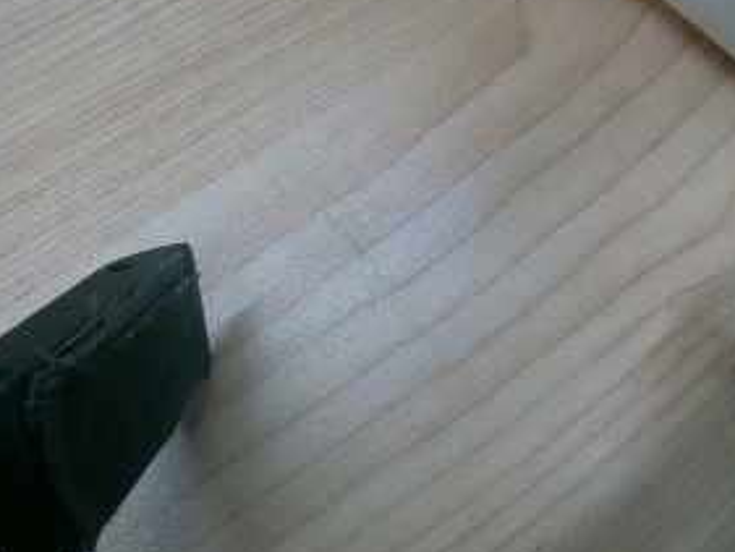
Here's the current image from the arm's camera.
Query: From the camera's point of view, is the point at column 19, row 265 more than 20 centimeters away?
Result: nope
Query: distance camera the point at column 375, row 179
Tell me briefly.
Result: 10.9 centimeters or so.
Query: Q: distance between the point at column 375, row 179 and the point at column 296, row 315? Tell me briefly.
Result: Approximately 3.0 centimeters.
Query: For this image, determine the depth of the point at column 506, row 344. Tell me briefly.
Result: It's roughly 9.6 centimeters from the lens.
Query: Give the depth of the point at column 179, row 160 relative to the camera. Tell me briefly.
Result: 11.3 centimeters from the camera.
